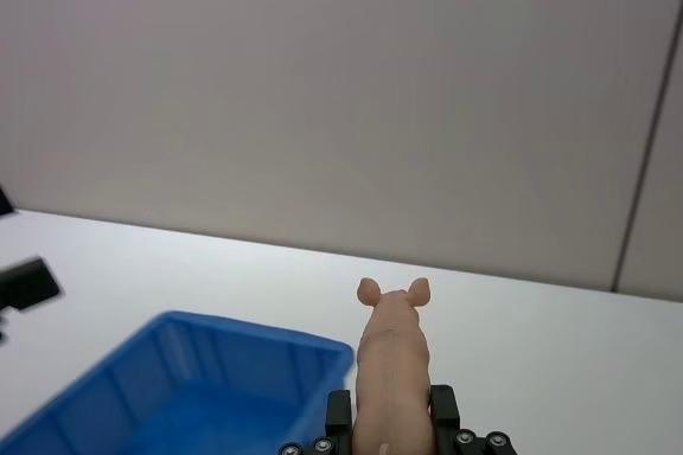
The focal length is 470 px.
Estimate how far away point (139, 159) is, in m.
0.639
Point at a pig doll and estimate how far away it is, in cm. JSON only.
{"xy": [394, 435], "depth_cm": 15.2}
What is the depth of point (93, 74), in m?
0.589
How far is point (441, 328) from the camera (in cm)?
46.4
